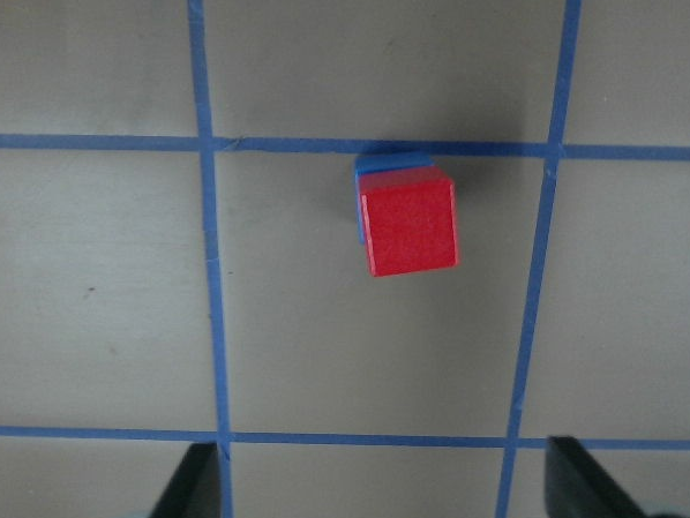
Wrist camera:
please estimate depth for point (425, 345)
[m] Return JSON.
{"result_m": 0.414}
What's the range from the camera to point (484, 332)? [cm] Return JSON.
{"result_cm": 41.0}
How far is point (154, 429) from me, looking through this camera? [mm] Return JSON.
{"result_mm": 440}
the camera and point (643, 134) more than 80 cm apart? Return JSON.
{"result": false}
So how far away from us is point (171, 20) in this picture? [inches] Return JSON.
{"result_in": 13.3}
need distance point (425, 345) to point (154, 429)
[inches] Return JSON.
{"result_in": 9.1}
